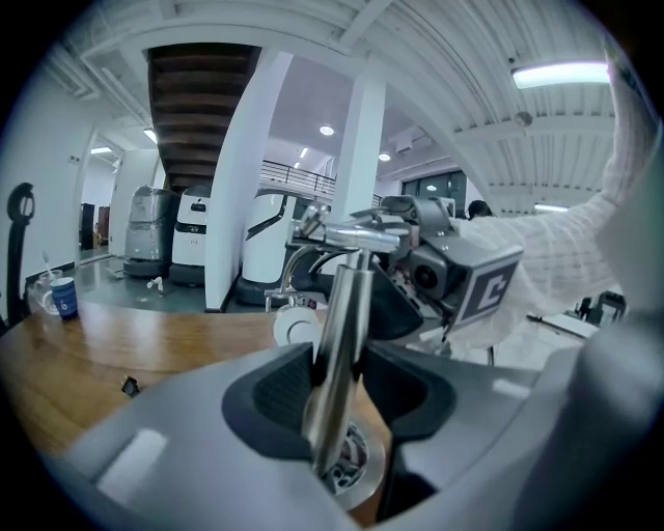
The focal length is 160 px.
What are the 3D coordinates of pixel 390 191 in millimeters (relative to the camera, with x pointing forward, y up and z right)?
(6638, 3436, 2584)

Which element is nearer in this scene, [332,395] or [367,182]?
[332,395]

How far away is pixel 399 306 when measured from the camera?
11.7cm

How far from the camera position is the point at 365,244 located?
7.5 centimetres

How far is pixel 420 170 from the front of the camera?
5.230m

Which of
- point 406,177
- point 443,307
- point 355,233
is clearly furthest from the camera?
point 406,177

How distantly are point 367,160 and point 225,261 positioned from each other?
4.137 ft

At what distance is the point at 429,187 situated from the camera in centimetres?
553.9

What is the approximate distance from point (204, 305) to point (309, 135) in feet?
17.695

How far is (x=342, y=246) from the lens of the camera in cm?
7.4

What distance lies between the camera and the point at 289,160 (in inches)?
184.88

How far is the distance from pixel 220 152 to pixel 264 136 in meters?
1.719

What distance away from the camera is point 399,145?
14.643 feet

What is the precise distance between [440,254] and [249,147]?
175.0 centimetres

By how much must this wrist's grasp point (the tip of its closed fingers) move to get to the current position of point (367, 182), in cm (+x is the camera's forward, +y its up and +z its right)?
(83.9, 60.3, 20.9)

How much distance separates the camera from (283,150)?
4506 mm

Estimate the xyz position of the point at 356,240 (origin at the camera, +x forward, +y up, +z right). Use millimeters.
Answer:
(73, 12, 10)

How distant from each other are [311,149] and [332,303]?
6293mm

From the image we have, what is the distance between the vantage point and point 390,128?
3.876 meters

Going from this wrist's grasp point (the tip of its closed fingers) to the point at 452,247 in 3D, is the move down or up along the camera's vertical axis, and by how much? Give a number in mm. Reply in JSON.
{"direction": "up", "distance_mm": 66}

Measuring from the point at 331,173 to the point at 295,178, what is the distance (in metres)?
1.335

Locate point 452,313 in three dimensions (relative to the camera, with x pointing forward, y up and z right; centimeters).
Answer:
(9.4, -3.5, 8.5)

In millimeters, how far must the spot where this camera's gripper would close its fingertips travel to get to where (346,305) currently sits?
45

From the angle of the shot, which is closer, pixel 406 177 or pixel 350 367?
pixel 350 367

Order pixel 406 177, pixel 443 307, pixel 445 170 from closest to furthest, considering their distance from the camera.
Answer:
1. pixel 443 307
2. pixel 445 170
3. pixel 406 177

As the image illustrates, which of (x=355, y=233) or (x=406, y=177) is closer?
(x=355, y=233)

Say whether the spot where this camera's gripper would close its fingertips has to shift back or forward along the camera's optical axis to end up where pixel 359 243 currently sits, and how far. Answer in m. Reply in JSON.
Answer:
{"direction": "back", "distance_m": 0.036}
